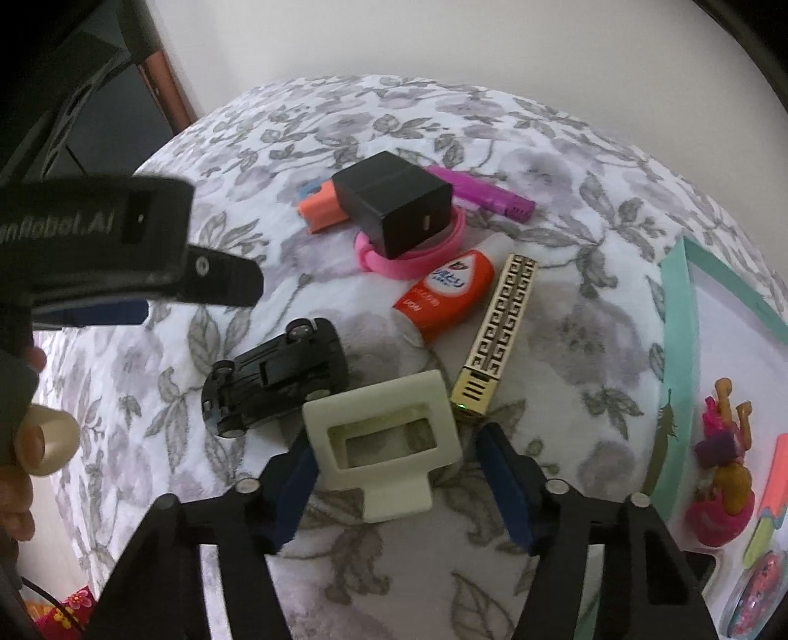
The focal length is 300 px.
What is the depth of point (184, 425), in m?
0.135
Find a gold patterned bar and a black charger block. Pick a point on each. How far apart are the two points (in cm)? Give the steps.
Gold patterned bar: pixel (474, 387), depth: about 11.0 cm
Black charger block: pixel (398, 203), depth: about 11.9 cm
Gap across the image: about 8.1 cm
Depth gap = 11.9 - 11.0 = 0.9 cm
Straight-line distance = sqrt(gap across the image^2 + depth gap^2) = sqrt(8.1^2 + 0.9^2) = 8.1 cm
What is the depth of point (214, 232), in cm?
19.7
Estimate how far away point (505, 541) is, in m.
0.100
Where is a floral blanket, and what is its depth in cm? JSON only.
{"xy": [578, 392], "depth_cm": 12.2}
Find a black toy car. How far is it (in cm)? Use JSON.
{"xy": [302, 365], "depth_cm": 11.5}
